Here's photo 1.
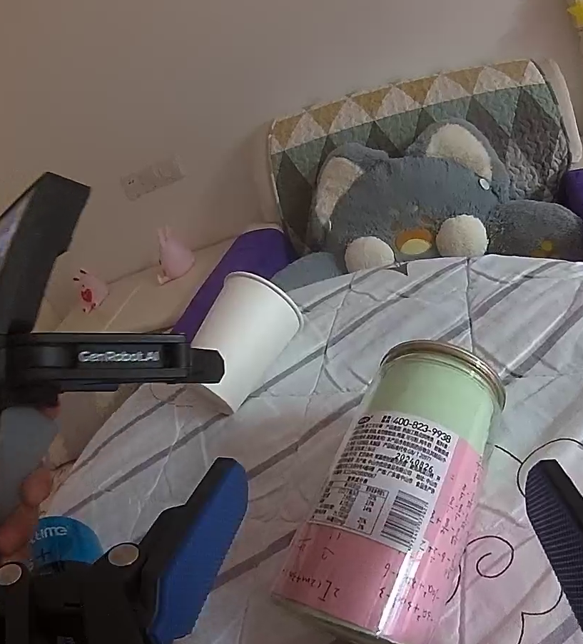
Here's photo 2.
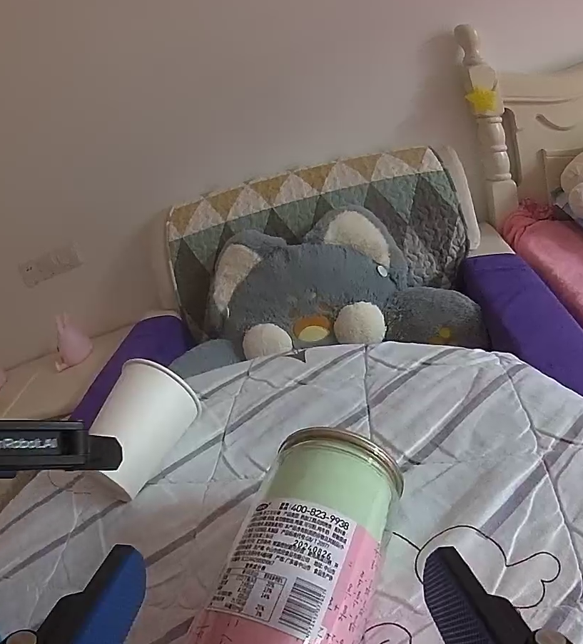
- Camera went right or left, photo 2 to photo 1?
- Left
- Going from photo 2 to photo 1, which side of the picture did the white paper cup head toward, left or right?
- Right
